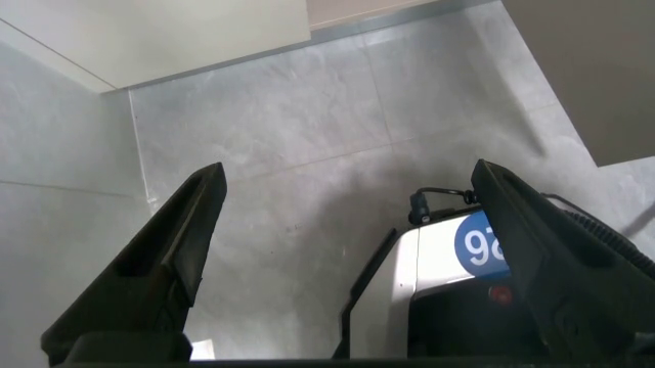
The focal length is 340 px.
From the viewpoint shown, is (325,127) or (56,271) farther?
(325,127)

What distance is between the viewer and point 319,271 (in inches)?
28.90

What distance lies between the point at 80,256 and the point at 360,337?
462 mm

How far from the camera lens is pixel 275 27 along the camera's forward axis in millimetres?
576

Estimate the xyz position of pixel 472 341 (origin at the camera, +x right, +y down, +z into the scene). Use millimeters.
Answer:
(200, 213, 459)

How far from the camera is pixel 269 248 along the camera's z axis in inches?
29.15

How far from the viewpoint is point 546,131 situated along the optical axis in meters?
0.766

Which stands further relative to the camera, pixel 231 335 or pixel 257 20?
pixel 231 335

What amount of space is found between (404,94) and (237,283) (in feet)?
1.869

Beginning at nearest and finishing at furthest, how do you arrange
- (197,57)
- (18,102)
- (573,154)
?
1. (18,102)
2. (197,57)
3. (573,154)

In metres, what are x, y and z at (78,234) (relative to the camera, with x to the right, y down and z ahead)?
(-0.404, 0.076, 0.539)

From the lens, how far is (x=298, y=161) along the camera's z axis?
760 millimetres

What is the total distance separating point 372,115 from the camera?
2.527ft

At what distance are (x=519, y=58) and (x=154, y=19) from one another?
767 millimetres

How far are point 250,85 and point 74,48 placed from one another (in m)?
0.337

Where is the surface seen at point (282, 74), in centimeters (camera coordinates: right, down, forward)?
(-10.3, -26.5, 78.0)

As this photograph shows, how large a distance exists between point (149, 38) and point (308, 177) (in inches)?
15.50

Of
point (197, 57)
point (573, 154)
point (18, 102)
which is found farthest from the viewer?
point (573, 154)

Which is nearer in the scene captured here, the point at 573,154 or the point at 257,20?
the point at 257,20

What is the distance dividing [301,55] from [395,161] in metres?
0.329

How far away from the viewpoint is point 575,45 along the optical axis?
0.565 metres

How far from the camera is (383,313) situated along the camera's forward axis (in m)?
0.491

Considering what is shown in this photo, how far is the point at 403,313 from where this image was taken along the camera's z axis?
48.7 cm
